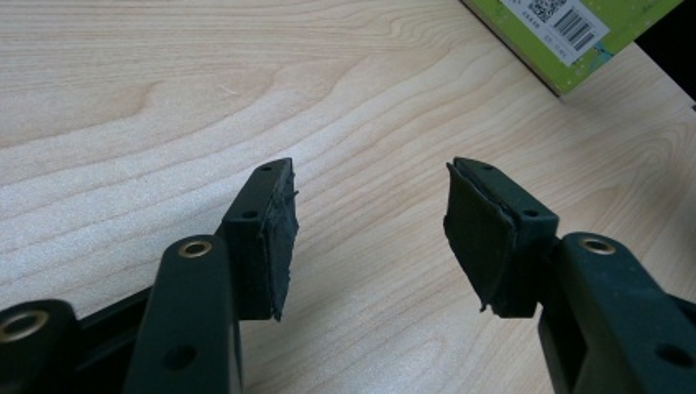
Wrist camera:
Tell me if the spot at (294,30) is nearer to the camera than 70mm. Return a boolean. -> False
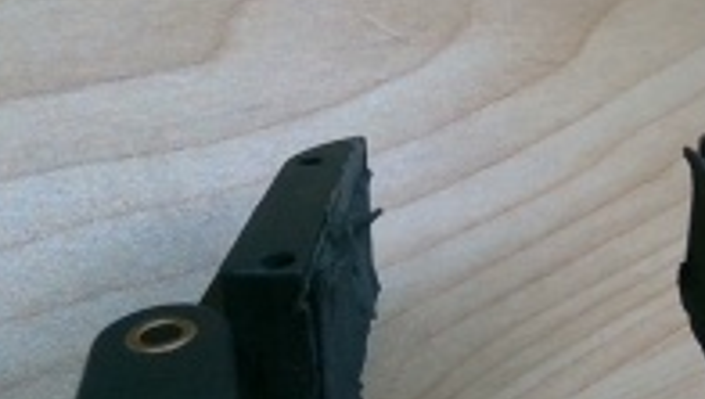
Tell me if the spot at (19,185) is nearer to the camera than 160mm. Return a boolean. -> True
